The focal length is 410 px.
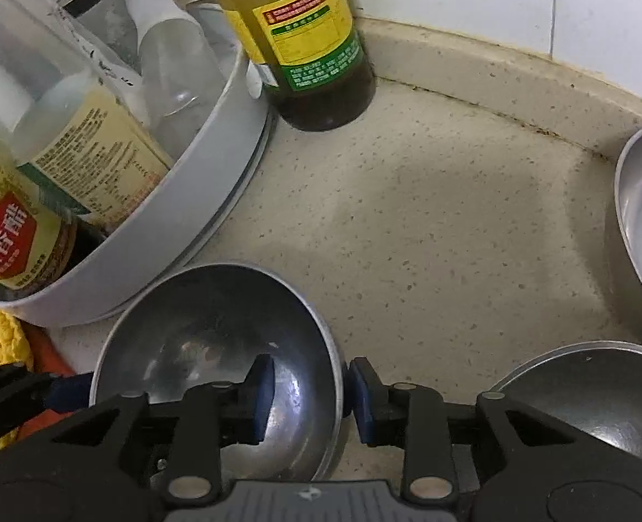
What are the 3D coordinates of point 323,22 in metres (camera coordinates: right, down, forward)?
(0.002, -0.118, 0.180)

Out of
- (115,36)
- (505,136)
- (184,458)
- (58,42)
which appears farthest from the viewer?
(115,36)

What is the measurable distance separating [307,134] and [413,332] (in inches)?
5.51

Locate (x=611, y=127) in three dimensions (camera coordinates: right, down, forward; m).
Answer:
(0.147, -0.068, 0.163)

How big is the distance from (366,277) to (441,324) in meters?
0.042

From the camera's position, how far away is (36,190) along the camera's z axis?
0.167 meters

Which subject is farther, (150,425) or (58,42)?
(58,42)

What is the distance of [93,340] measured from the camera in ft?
0.738

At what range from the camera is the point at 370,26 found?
0.224 m

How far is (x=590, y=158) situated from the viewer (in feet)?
0.601

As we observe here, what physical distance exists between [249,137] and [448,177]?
112 mm

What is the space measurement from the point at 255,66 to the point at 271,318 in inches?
5.56

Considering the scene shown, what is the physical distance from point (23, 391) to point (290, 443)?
13.8 centimetres

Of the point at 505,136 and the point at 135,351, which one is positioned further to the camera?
the point at 505,136

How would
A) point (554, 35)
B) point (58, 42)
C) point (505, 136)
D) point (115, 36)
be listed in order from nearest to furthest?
point (58, 42)
point (554, 35)
point (505, 136)
point (115, 36)

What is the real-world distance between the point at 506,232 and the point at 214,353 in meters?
0.144

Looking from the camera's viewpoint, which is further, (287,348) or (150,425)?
(287,348)

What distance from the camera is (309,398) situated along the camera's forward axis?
15.0cm

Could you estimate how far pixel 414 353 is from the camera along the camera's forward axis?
0.556 ft

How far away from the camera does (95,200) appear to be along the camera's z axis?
0.543ft

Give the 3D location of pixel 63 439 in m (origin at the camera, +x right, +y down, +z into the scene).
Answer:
(-0.050, 0.034, 0.063)

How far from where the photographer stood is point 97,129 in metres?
0.148

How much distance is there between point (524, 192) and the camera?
187 mm
